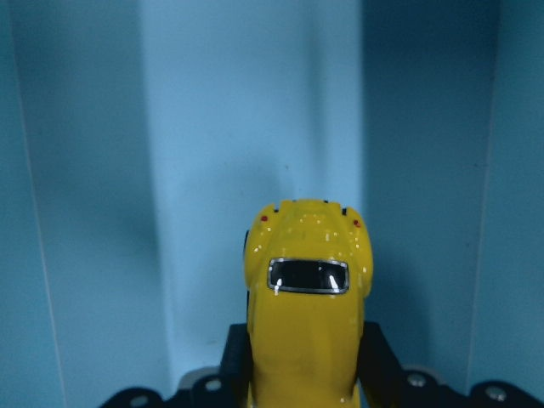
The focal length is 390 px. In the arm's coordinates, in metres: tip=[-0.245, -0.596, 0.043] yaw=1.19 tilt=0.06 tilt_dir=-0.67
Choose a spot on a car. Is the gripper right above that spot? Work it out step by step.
Car: pixel (306, 290)
Spot straight below the gripper: (303, 348)
Gap right in the image ≈ 0.000 m
Gap up in the image ≈ 0.033 m
Image right, in the arm's axes = (cos(yaw), sin(yaw)) = (cos(1.19), sin(1.19)) = (0.372, 0.928)
Image up, in the arm's axes = (-sin(yaw), cos(yaw)) = (-0.928, 0.372)
Move = gap right × image right + gap up × image up = 0.000 × (0.372, 0.928) + 0.033 × (-0.928, 0.372) = (-0.031, 0.012) m
Goal = tip + move = (-0.245, -0.596) + (-0.031, 0.012) = (-0.276, -0.584) m
Length of the move = √((-0.031)² + 0.012²) = 0.033 m
Lined up (within 0.02 m)? 0.033 ≥ 0.02, so no
